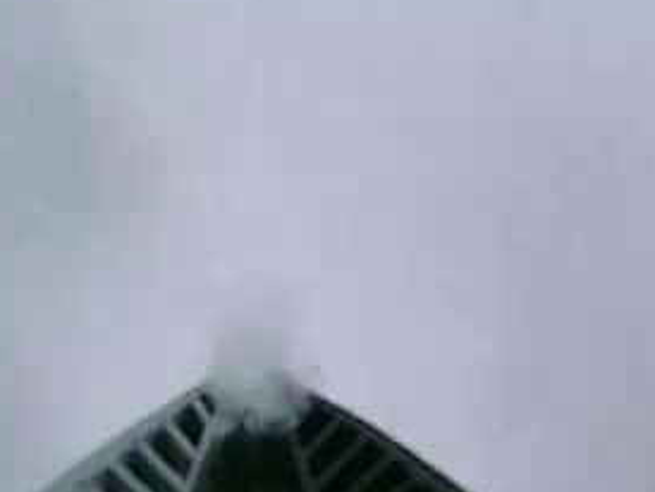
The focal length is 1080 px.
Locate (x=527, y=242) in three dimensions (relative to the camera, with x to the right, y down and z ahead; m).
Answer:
(0.030, -0.001, 0.163)

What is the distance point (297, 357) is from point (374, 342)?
0.012 meters

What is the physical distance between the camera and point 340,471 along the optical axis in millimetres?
111

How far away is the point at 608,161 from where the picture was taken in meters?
0.164

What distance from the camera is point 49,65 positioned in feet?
0.510

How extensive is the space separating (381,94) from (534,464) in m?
0.061

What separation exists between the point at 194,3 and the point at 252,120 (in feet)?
0.062

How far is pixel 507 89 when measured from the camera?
16.2 centimetres

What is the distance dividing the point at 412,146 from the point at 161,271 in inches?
1.64

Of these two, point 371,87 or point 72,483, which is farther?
point 371,87

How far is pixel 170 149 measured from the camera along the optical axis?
158 millimetres

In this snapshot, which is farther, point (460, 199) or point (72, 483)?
point (460, 199)

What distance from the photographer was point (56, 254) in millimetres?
157

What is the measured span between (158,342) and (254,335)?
0.014 m

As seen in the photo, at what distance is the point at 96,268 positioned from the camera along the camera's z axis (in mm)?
157

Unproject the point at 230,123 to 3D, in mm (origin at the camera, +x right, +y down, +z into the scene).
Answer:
(-14, -18, 158)

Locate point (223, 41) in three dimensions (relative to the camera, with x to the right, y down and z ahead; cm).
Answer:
(-1.5, -3.0, 15.8)

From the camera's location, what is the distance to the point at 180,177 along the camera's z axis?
158 mm

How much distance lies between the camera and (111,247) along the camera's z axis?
6.20 inches

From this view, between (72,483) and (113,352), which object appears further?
(113,352)

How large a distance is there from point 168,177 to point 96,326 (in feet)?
0.079
